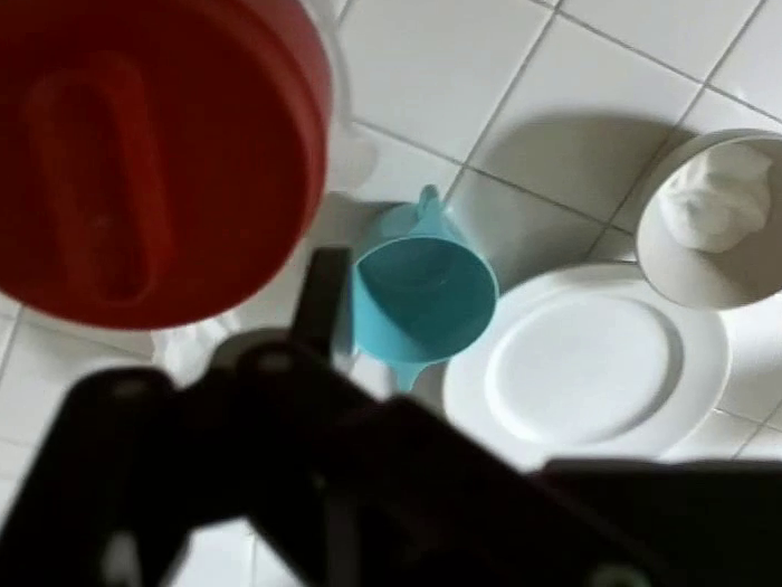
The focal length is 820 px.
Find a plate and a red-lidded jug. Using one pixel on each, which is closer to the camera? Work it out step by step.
Plate: pixel (581, 370), depth ~ 60.5 cm
Red-lidded jug: pixel (112, 129), depth ~ 21.7 cm
Depths: 21.7 < 60.5
Closer: red-lidded jug
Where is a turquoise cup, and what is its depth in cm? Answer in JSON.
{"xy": [423, 296], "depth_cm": 55.6}
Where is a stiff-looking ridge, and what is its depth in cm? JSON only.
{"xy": [103, 185], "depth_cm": 22.5}
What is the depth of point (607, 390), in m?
0.616
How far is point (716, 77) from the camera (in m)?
0.506
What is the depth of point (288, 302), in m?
0.540
